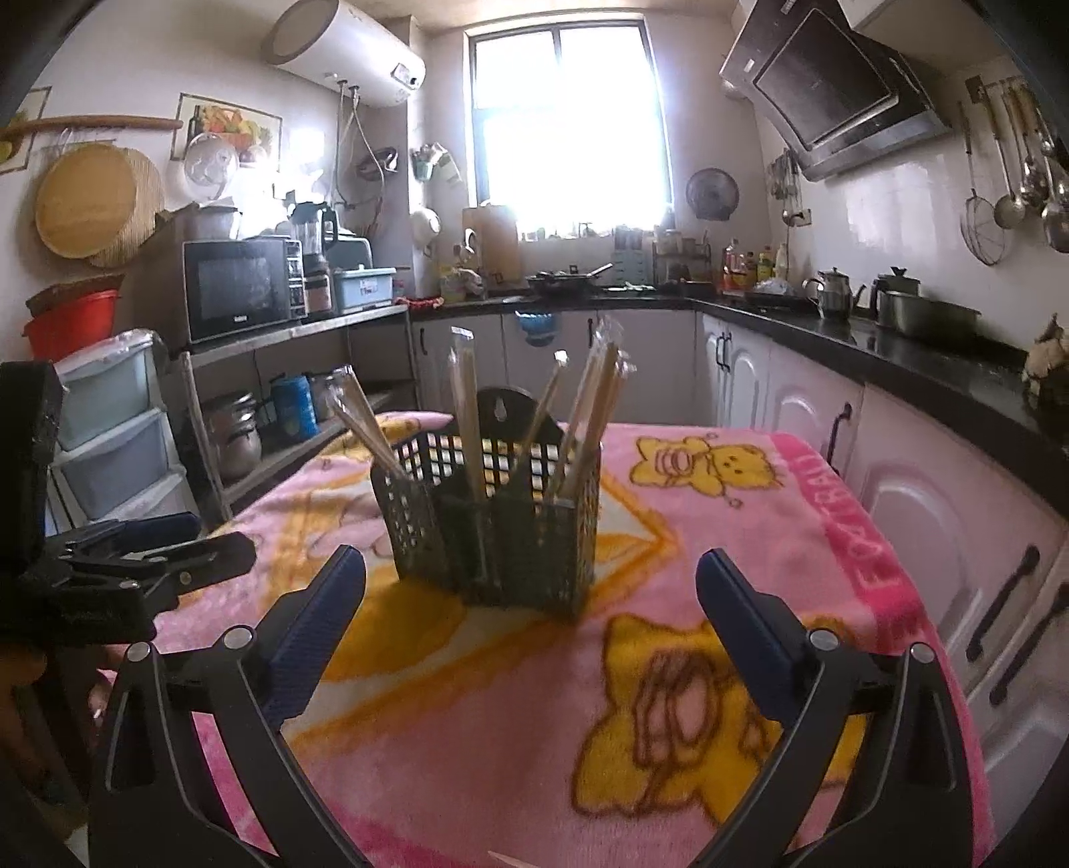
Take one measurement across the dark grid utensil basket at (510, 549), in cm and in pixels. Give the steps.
Actual size ≈ 18.2 cm
Edges: (472, 603), (501, 388)
Size in pixels = √((501 − 472)² + (603 − 388)²) = 217 px
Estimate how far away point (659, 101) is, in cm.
164.1
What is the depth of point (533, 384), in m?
1.785
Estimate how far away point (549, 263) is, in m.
2.112
